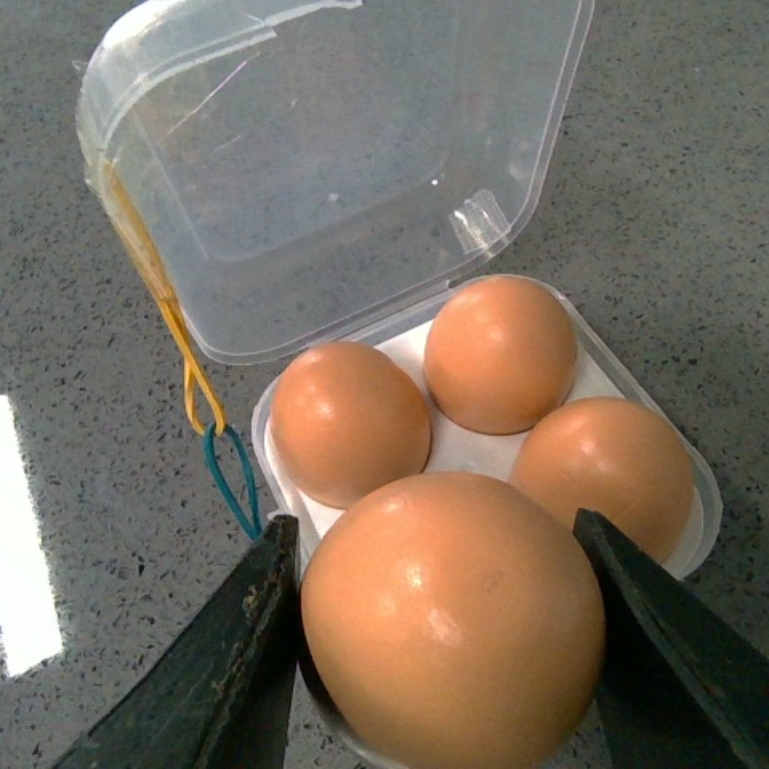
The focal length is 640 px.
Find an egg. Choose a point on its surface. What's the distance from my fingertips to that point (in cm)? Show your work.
Where the fingertips would meet: pixel (419, 536), depth ~ 10.0 cm
Egg: pixel (452, 609), depth ~ 7.2 cm
Forward = object depth - fingertip depth = 7.2 - 10.0 = -2.8 cm
Right of the fingertips ~ 0.2 cm
Down from the fingertips ~ 0.2 cm
Total distance = sqrt(forward**2 + right**2 + down**2) = sqrt((-2.8)**2 + 0.2**2 + 0.2**2) = 2.8 cm
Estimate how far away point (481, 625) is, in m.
0.07
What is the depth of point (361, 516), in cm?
8.5
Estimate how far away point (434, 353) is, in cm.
17.0
